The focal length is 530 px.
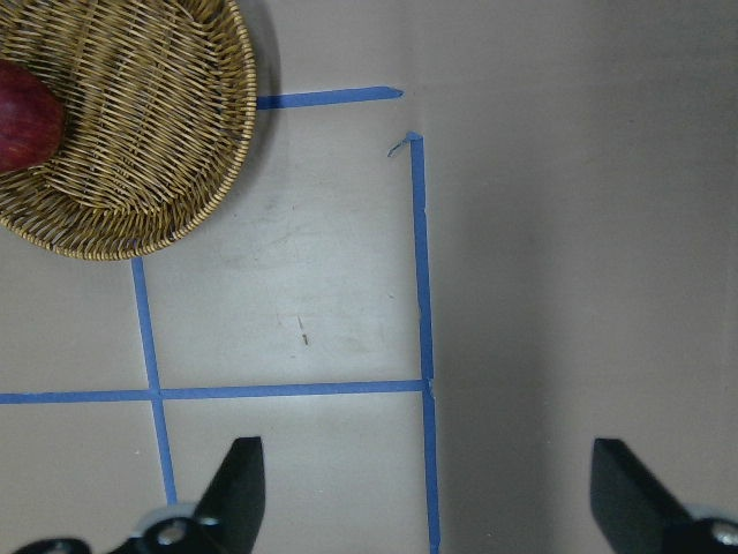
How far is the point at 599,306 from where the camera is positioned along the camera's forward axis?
0.42 metres

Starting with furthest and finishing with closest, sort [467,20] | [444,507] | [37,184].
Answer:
1. [444,507]
2. [37,184]
3. [467,20]

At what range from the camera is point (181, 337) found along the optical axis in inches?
17.84

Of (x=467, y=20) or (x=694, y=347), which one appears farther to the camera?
(x=694, y=347)

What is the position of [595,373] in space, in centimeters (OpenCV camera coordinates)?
(18.0, 7.9, 43.4)

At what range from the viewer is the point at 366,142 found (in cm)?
41.4

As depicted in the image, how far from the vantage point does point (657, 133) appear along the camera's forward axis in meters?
0.40

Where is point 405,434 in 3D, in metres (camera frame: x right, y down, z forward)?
(0.027, 0.135, 0.455)

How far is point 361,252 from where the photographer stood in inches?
16.92

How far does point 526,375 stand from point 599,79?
23.6cm

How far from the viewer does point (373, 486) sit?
0.47 m

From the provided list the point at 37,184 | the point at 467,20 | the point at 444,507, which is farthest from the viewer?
the point at 444,507

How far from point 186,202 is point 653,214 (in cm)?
36.0

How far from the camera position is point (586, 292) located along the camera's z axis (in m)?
0.42

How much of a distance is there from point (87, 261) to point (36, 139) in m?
0.11

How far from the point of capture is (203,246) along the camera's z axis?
43.8 centimetres

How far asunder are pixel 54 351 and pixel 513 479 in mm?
412

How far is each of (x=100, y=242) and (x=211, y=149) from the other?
111mm

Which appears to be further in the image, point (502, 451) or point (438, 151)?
point (502, 451)

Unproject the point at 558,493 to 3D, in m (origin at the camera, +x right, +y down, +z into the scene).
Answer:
(0.157, 0.185, 0.454)

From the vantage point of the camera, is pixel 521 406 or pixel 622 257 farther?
pixel 521 406

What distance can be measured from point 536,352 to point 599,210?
0.12 metres

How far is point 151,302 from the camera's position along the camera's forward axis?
450 millimetres
